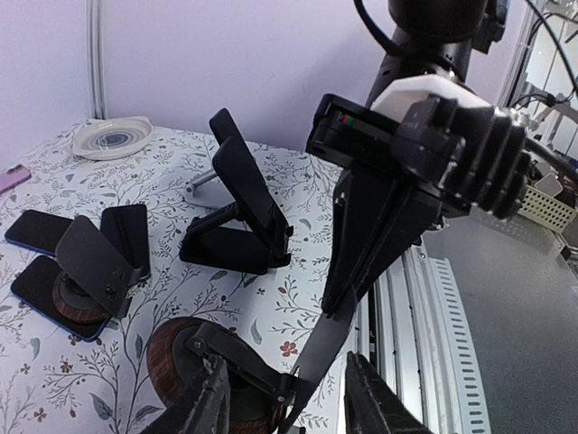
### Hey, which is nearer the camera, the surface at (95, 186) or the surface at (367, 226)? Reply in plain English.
The surface at (367, 226), it seems.

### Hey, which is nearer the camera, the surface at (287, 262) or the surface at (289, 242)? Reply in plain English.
The surface at (287, 262), it seems.

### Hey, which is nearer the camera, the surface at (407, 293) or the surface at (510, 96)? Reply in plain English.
The surface at (407, 293), it seems.

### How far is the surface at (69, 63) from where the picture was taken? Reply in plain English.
The depth is 57.5cm.

